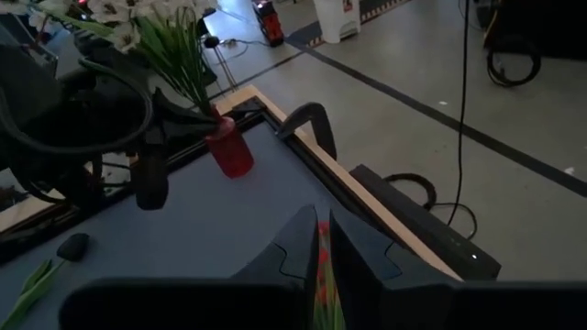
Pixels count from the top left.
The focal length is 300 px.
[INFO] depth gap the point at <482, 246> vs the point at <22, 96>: 93.5 centimeters
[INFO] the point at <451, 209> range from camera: 129.3 centimeters
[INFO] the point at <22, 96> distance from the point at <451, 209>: 141.0 centimeters
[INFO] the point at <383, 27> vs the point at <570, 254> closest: the point at <570, 254>
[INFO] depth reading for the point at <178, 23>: 38.6 centimeters
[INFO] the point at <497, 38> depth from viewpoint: 190.8 centimeters
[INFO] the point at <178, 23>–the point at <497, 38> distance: 220.4 centimeters
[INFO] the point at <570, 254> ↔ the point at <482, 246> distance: 27.1 centimeters
